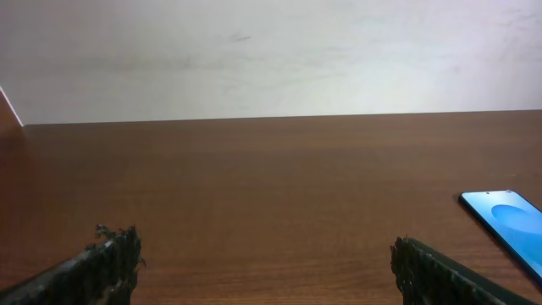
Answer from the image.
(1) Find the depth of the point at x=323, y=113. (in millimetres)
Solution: 619 mm from the camera.
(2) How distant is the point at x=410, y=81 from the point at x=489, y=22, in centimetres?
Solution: It comes to 17.1 cm.
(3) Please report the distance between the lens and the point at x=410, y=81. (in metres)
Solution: That's 0.587 m.
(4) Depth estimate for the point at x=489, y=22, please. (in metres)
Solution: 0.529 m.
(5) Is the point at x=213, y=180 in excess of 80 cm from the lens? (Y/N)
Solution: N
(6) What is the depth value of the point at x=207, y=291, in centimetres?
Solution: Estimated at 26.4 cm.
